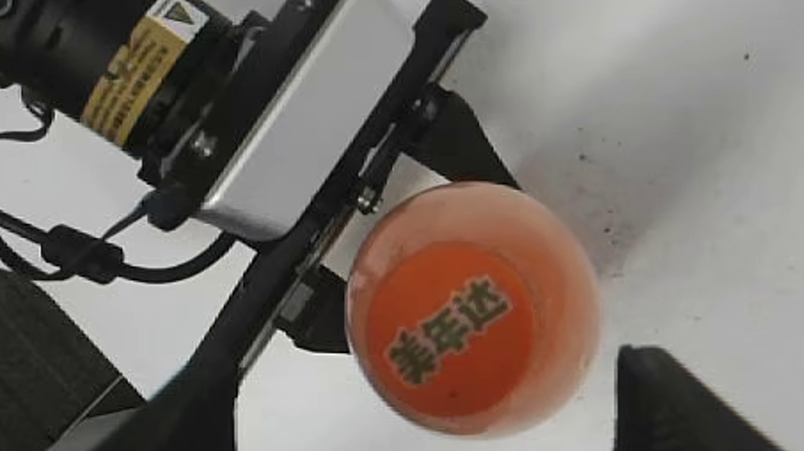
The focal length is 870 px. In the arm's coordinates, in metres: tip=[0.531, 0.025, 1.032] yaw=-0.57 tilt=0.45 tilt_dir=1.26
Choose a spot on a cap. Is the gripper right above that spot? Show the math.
Cap: at (449, 340)
Going straight down, the gripper lands at: (442, 388)
Offset right in the image ≈ 0.001 m
Offset up in the image ≈ 0.008 m
Image right, in the arm's axes = (cos(yaw), sin(yaw)) = (cos(-0.57), sin(-0.57)) = (0.842, -0.540)
Image up, in the arm's axes = (-sin(yaw), cos(yaw)) = (0.540, 0.842)
Move = offset right × image right + offset up × image up = 0.001 × (0.842, -0.540) + 0.008 × (0.540, 0.842) = (0.005, 0.006) m
Goal = tip + move = (0.531, 0.025) + (0.005, 0.006) = (0.536, 0.031) m
Length of the move = √(0.005² + 0.006²) = 0.008 m
Lined up (within 0.02 m)? 0.008 < 0.02, so yes
